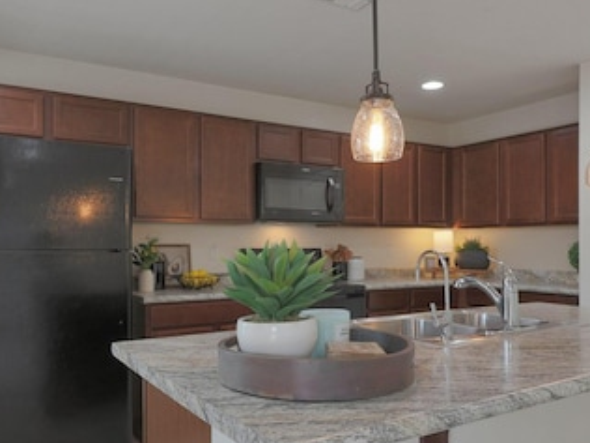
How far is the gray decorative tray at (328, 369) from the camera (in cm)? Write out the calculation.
Endpoints: (218, 375), (414, 358)
Actual size ≈ 37.9 cm
Apparent size = √((414 − 218)² + (375 − 358)²) = 197 px
Focal length ≈ 560 px
Distance = focal length × actual size ÷ apparent size = 560 × 37.9 ÷ 197 = 107.7 cm
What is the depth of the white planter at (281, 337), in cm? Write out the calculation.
Endpoints: (235, 336), (317, 337)
Actual size ≈ 16.9 cm
Apparent size = √((317 − 235)² + (337 − 336)²) = 82 px
Distance = focal length × actual size ÷ apparent size = 560 × 16.9 ÷ 82 = 115.4 cm
